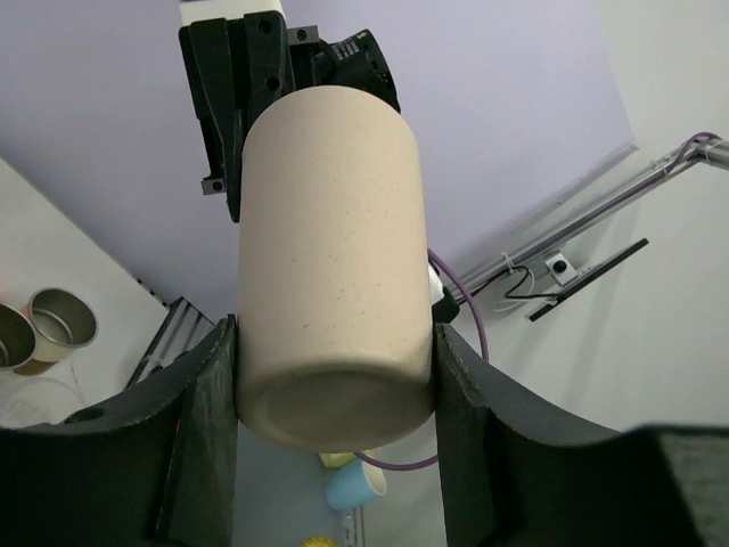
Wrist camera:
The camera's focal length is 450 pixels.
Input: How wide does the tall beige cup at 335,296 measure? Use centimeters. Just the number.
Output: 6.2
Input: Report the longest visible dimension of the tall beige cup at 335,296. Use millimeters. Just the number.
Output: 131
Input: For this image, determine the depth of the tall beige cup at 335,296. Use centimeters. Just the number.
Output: 12.6
